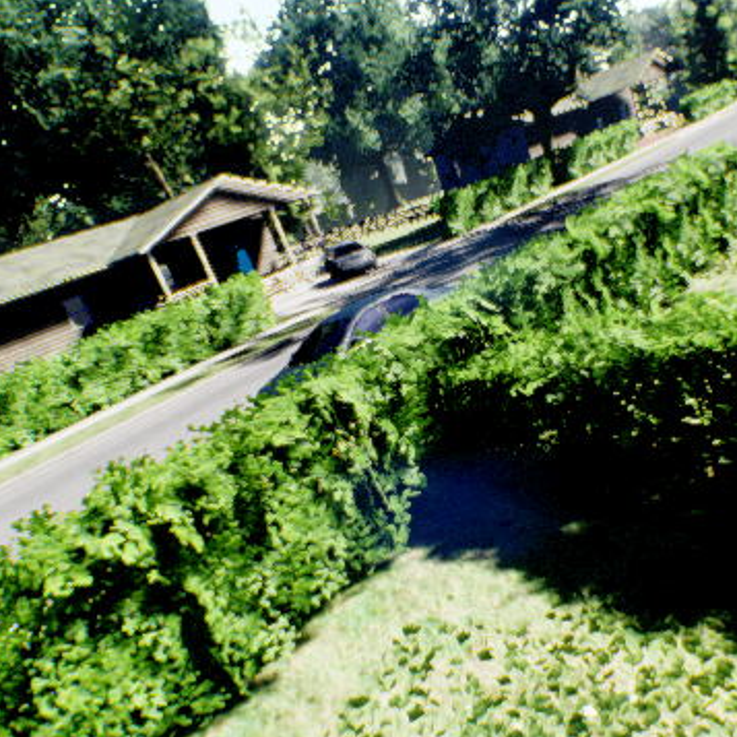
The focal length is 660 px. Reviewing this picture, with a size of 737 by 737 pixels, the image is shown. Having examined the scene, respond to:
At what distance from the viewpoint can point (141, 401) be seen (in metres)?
20.8

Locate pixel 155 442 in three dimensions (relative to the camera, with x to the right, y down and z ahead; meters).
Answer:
(-4.65, 1.68, 15.70)

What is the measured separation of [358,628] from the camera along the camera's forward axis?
608 centimetres

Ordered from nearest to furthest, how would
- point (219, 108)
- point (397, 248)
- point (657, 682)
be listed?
point (657, 682) → point (397, 248) → point (219, 108)

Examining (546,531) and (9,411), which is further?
(9,411)

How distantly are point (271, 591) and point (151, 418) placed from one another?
13.7 meters

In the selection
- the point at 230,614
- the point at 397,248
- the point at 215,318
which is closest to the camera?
the point at 230,614

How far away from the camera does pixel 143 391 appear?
22.5m

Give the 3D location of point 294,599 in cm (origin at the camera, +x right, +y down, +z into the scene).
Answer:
(-63, 208, 607)

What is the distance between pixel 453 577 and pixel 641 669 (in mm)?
2214

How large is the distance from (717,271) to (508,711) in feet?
32.1

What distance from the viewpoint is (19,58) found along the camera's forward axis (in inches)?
1770

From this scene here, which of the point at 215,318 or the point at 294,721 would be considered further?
the point at 215,318

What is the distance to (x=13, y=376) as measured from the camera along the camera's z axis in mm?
21142

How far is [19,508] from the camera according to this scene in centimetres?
1466

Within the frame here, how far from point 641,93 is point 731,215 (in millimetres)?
64308

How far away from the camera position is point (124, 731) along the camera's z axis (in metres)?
5.05

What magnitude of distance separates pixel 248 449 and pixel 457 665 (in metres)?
2.50

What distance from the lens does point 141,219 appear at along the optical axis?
41.9 metres

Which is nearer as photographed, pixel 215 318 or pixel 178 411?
pixel 178 411

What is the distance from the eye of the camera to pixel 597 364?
5.71 metres

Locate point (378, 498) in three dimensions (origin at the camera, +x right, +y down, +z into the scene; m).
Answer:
(0.18, 1.61, 8.22)

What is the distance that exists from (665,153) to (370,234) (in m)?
29.7
